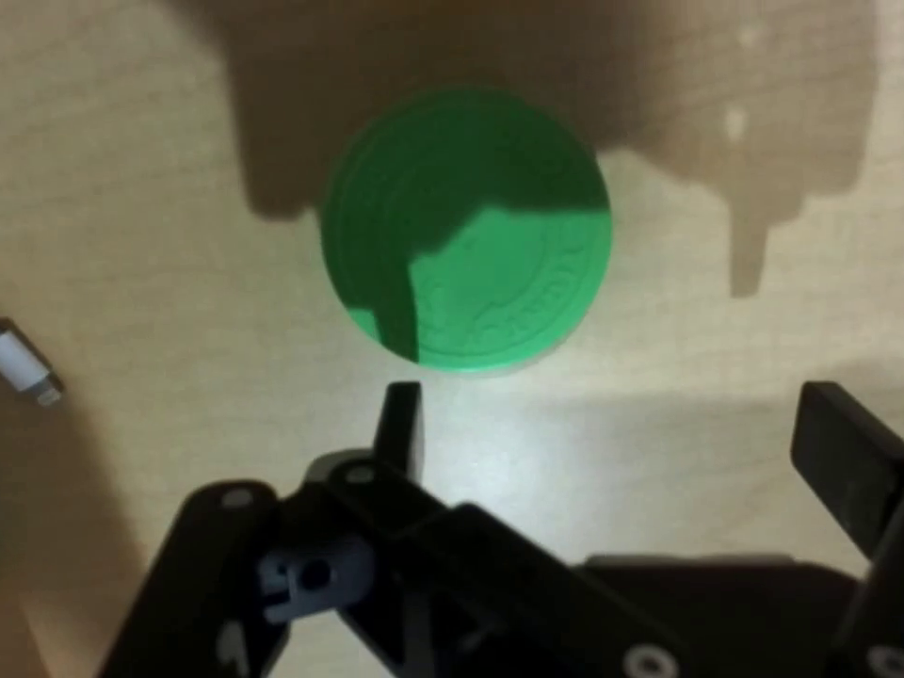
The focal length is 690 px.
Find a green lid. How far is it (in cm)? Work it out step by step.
Position in the image: (467, 231)
Opposite edges: (338, 161), (593, 300)
Apparent size = sqrt((593 - 338)^2 + (300 - 161)^2) = 290 px
Actual size ≈ 7.1 cm
Distance = focal length * actual size / apparent size = 690 * 7.1 / 290 = 16.9 cm
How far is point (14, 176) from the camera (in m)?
0.17
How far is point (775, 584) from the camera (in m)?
0.09
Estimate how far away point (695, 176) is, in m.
0.18
